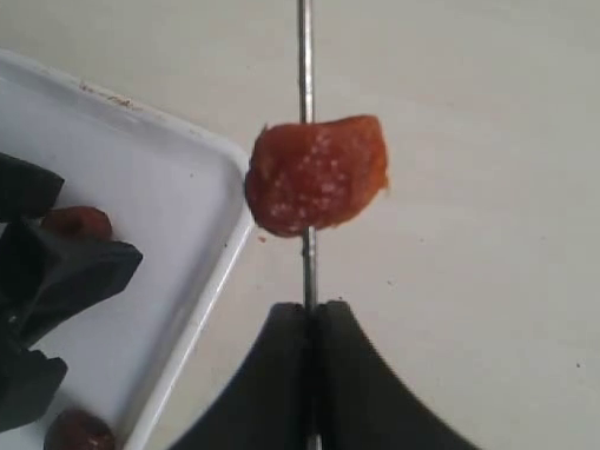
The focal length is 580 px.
less depth (point 35,106 vs point 426,166): point 426,166
farther from viewpoint point 40,197 vs point 507,409: point 40,197
point 242,123 depth from viewpoint: 27.0 centimeters
viewer distance to point 341,35: 26.8 centimeters
point 549,157 camera distance: 23.3 centimeters
point-to-point distance point 549,157–point 341,35: 10.8 centimeters
